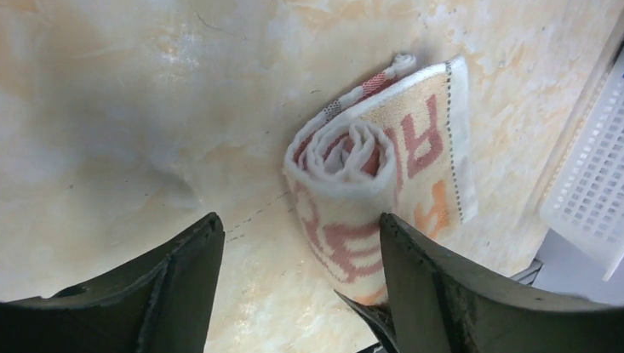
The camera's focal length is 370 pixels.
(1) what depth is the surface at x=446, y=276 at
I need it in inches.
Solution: The surface at x=446, y=276 appears at a camera distance of 3.4 inches.
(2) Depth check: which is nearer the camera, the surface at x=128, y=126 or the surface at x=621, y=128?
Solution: Of the surface at x=128, y=126 and the surface at x=621, y=128, the camera is closer to the surface at x=128, y=126.
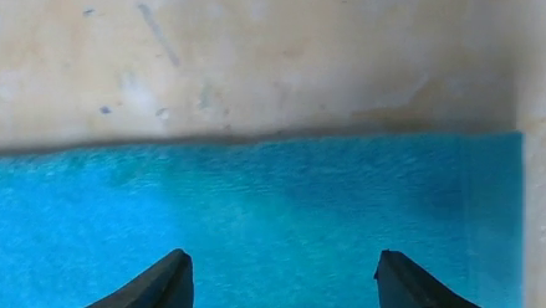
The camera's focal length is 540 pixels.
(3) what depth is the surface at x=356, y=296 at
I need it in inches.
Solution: The surface at x=356, y=296 appears at a camera distance of 7.2 inches.
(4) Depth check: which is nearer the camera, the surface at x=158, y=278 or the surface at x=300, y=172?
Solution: Of the surface at x=158, y=278 and the surface at x=300, y=172, the camera is closer to the surface at x=158, y=278.
